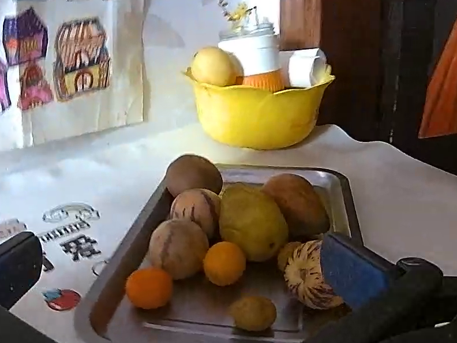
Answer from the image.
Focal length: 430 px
> Is the pale yellow round fruit located at 212,66 or the metal tray the nearer one? Answer in JSON.
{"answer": "metal tray"}
> Which is at a greater distance from the camera, the yellow bowl or the orange dress? Answer in JSON.
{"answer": "orange dress"}
> Tell me how wide the pale yellow round fruit located at 212,66 is. Use cm. Answer in JSON.
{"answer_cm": 5.6}
